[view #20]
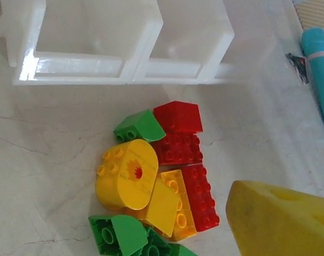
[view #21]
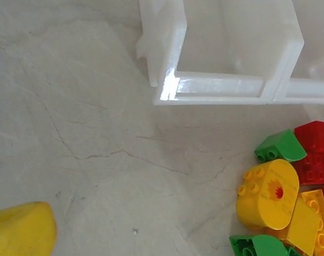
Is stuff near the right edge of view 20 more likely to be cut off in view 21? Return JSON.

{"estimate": "yes"}

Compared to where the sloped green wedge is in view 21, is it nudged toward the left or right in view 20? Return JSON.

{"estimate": "left"}

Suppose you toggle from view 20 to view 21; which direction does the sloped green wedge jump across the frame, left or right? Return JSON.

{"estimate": "right"}

